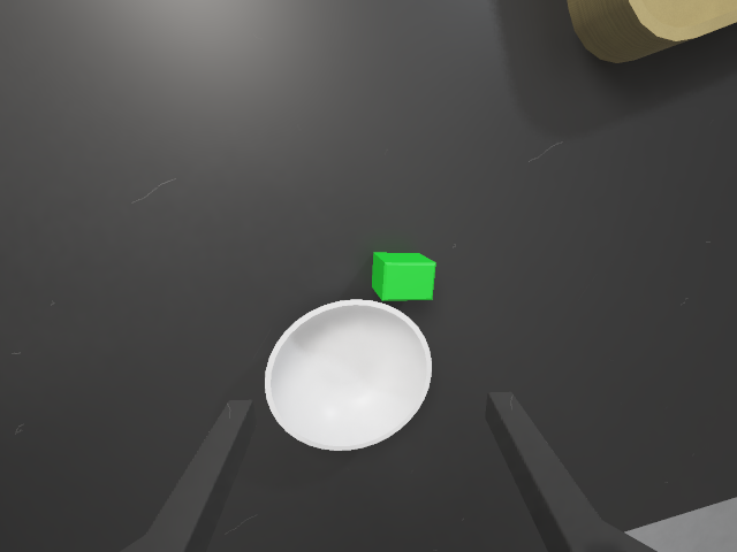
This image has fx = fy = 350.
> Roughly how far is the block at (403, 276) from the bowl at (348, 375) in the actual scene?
The real-world distance between the block at (403, 276) and the bowl at (348, 375) is approximately 80 millimetres.
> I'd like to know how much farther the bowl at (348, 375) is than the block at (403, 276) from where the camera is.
Relative to the camera, the bowl at (348, 375) is deeper than the block at (403, 276) by 38 millimetres.
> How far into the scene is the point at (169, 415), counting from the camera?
The z-distance from the camera to the point at (169, 415) is 210 millimetres.
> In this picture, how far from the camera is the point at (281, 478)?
The point at (281, 478) appears at a camera distance of 237 millimetres.
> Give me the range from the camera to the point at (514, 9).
From the viewpoint of this photo, the point at (514, 9) is 190 millimetres away.
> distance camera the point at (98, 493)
From the lens, the point at (98, 493) is about 214 millimetres away.
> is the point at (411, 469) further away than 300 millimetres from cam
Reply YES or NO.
NO
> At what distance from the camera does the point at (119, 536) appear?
Relative to the camera, the point at (119, 536) sits at a depth of 224 millimetres.
